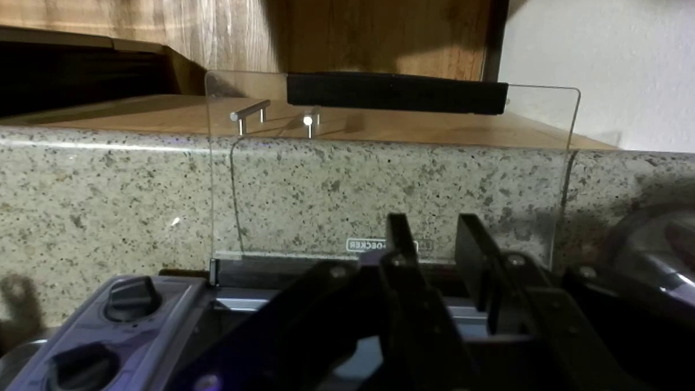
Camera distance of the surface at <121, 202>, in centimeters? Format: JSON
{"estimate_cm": 37.1}
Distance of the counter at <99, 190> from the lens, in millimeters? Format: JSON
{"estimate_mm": 368}
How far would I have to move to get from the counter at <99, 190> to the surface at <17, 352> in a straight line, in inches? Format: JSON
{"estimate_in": 6.8}
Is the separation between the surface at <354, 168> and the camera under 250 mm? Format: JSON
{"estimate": false}
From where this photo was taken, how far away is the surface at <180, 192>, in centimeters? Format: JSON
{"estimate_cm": 36.7}
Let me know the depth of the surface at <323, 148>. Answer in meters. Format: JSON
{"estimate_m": 0.357}
